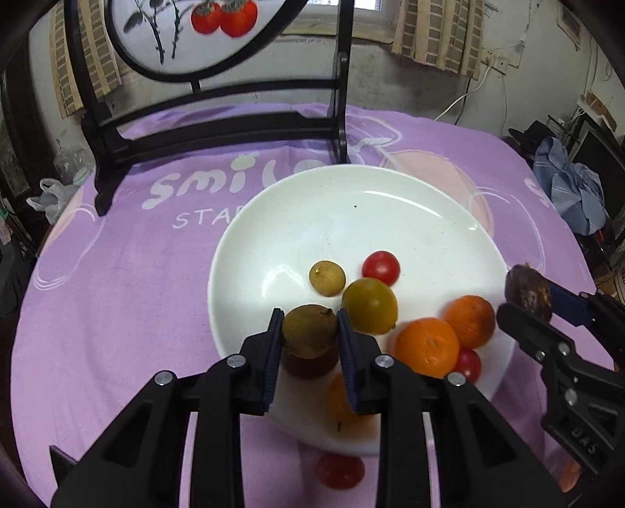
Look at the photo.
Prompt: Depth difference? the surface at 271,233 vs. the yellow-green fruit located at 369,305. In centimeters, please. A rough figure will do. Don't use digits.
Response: Six centimetres.

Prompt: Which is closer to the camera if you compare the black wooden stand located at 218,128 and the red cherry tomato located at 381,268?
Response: The red cherry tomato.

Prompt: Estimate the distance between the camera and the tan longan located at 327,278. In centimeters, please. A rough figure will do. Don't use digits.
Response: Seventeen centimetres.

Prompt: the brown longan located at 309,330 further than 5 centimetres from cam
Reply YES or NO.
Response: YES.

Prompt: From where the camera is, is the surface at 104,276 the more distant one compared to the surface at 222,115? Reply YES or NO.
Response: NO.

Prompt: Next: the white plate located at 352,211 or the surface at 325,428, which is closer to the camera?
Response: The surface at 325,428.

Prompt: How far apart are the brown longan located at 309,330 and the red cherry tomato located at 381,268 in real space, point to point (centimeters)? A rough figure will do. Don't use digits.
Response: Nine centimetres.

